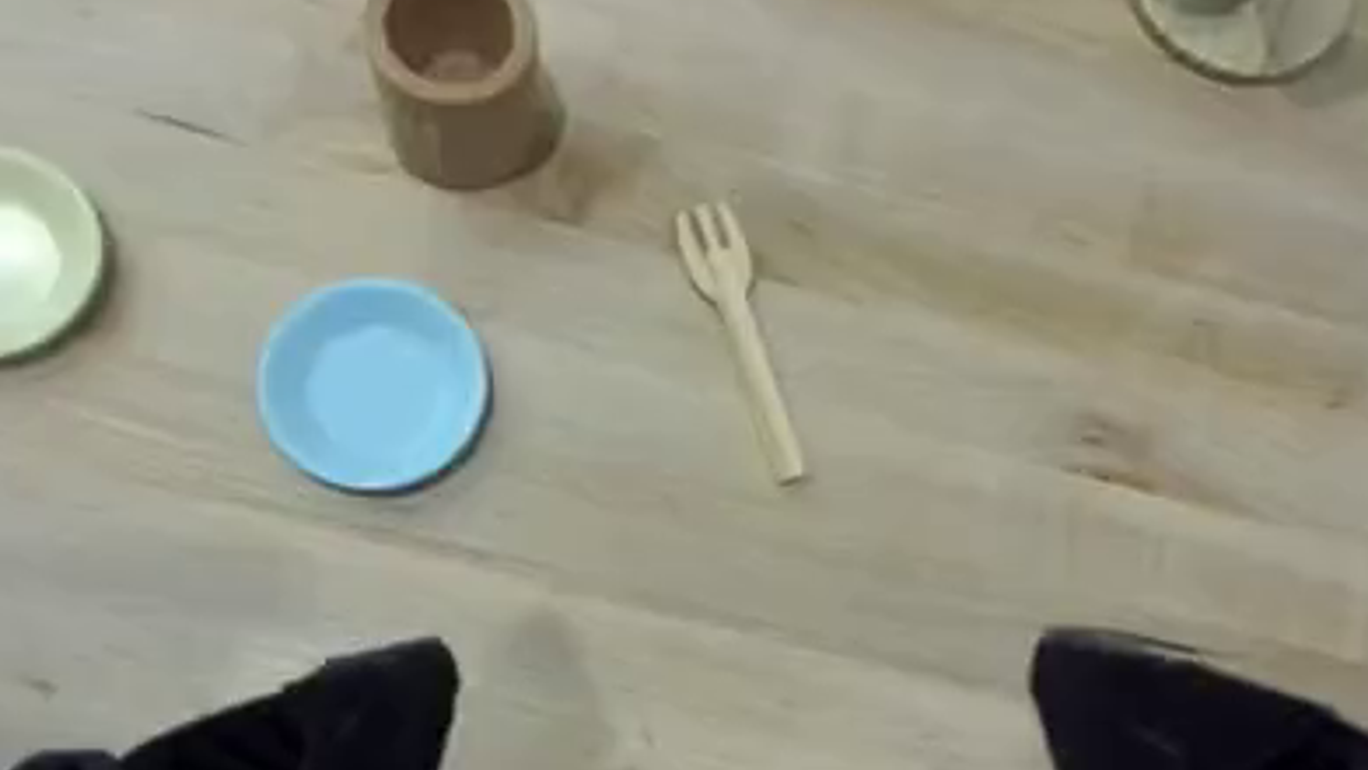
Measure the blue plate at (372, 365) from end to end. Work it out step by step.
True size ≈ 7.8 cm
Endpoints: (260, 386), (488, 386)
Apparent size = 488 - 260 = 228 px
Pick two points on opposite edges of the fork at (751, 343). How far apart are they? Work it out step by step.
True size ≈ 11.0 cm
Endpoints: (698, 208), (803, 472)
Apparent size = sqrt((803 - 698)^2 + (472 - 208)^2) = 284 px
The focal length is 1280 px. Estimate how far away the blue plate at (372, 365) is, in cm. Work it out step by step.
Depth = focal length * true size / apparent size = 1280 * 7.8 / 228 = 43.8 cm
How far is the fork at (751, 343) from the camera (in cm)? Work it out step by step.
Depth = focal length * true size / apparent size = 1280 * 11.0 / 284 = 49.6 cm
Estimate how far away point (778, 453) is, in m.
0.471
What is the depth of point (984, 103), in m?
0.521
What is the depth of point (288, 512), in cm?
44.7
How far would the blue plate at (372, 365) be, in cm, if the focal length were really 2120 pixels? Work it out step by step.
Depth = focal length * true size / apparent size = 2120 * 7.8 / 228 = 72.5 cm
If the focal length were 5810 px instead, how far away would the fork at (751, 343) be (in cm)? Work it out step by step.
Depth = focal length * true size / apparent size = 5810 * 11.0 / 284 = 225.0 cm
